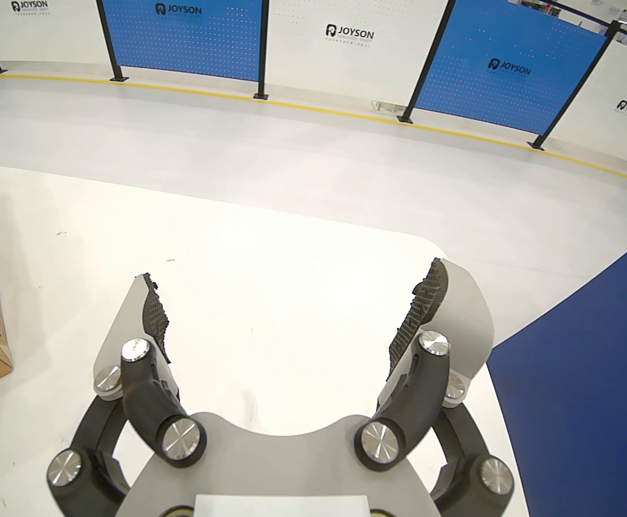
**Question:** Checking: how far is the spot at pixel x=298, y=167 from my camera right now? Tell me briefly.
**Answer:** I'd estimate 1.75m.

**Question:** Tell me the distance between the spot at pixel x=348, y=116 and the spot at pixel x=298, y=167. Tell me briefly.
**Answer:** I'd say 1.05m.

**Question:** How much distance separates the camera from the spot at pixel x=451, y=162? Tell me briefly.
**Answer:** Depth: 2.16m.

